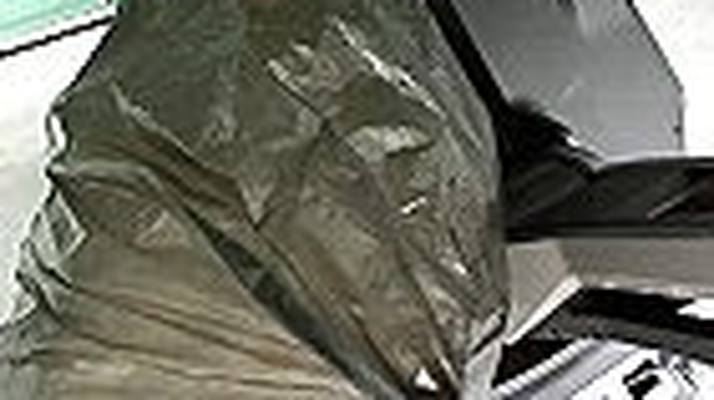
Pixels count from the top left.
What's the depth to pixel <397, 372> (centimeters)? No need to be exact.
13 cm

Between pixel <17, 113> and pixel <372, 356>, which is at greater depth?
pixel <17, 113>

How far is pixel <595, 78> from me, looking through this camera (centimeters)? No need to be exact.
53 cm

Checking: how far is pixel <17, 113> from pixel <559, 265> (centimeters)? No need to be exact.
72 cm

Is it pixel <549, 356> or pixel <589, 83> that's farther from the camera?
pixel <589, 83>

